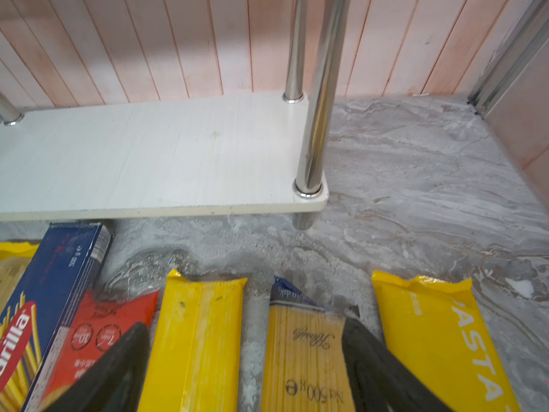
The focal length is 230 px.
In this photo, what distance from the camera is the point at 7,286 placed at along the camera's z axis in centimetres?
21.8

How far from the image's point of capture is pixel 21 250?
0.806ft

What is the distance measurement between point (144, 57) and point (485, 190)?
0.588m

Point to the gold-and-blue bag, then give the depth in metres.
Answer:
(303, 349), 0.207 metres

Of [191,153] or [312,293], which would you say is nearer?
[312,293]

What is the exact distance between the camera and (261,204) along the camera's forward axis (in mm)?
241

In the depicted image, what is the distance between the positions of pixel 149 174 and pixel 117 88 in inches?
13.87

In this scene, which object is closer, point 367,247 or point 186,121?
point 367,247

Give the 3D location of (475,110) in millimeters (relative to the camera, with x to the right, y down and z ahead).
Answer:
(340, -155, 449)

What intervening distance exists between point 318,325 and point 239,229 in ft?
0.448

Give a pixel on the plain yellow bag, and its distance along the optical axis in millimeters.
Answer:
(200, 339), 206 millimeters

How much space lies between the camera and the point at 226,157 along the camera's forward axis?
27.5cm

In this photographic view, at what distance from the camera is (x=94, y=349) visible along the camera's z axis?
7.28 inches

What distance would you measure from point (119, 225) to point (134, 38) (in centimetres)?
33.8

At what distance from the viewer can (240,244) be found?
28.5 centimetres

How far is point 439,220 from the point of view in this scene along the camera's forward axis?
1.019 ft

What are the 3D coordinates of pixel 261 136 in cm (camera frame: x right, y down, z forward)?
(-1.8, -8.4, 29.5)

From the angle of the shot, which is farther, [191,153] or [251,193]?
[191,153]

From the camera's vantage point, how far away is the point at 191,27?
0.386 meters
